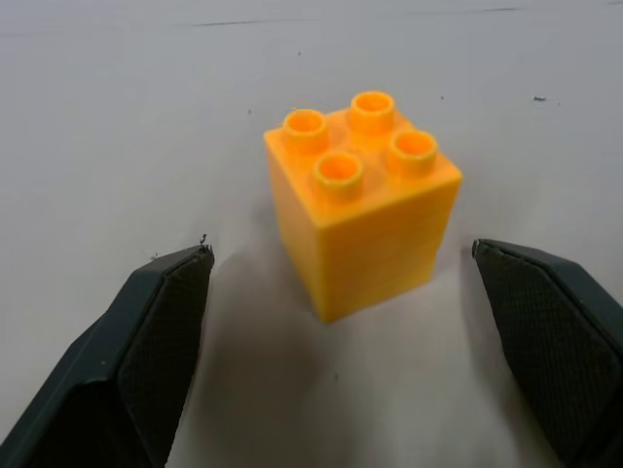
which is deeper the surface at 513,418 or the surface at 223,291 The farther one is the surface at 223,291.
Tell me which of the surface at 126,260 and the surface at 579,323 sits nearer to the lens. I'd say the surface at 579,323.
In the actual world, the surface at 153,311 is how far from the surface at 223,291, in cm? 3.6 centimeters or so.
